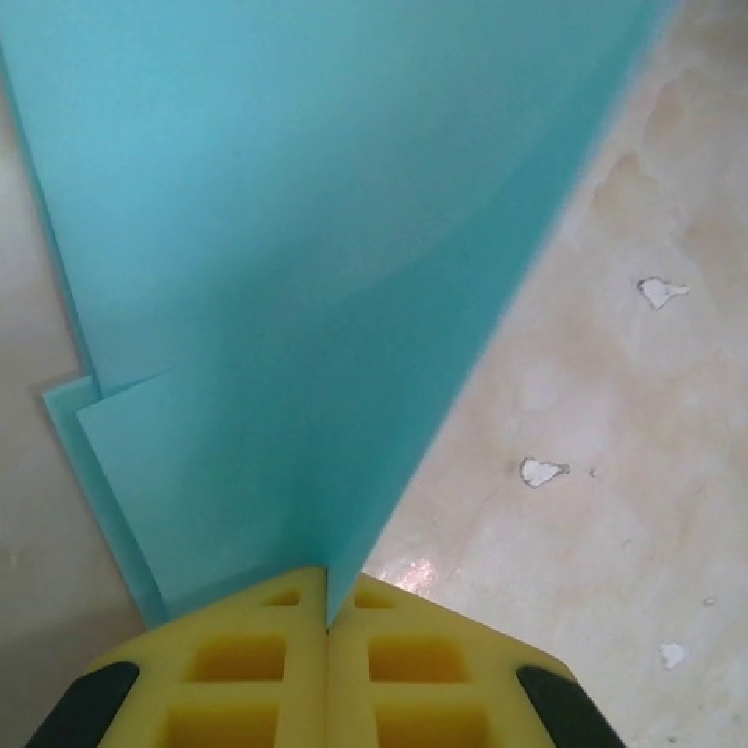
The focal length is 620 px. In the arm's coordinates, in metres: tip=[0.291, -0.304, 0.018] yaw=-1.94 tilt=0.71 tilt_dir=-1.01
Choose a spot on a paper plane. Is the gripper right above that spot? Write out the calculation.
Paper plane: pixel (301, 234)
Where the gripper would land: (317, 598)
Gap right in the picture ≈ -0.004 m
Gap up in the picture ≈ 0.058 m
Picture right, in the arm's axes = (cos(yaw), sin(yaw)) = (cos(-1.94), sin(-1.94)) = (-0.361, -0.933)
Picture up, in the arm's axes = (-sin(yaw), cos(yaw)) = (0.933, -0.361)
Move = gap right × picture right + gap up × picture up = -0.004 × (-0.361, -0.933) + 0.058 × (0.933, -0.361) = (0.056, -0.017) m
New position = tip + move = (0.291, -0.304) + (0.056, -0.017) = (0.347, -0.321) m
Distance to move = √(0.056² + (-0.017)²) = 0.059 m
Lined up (within 0.02 m)? 0.059 ≥ 0.02, so no
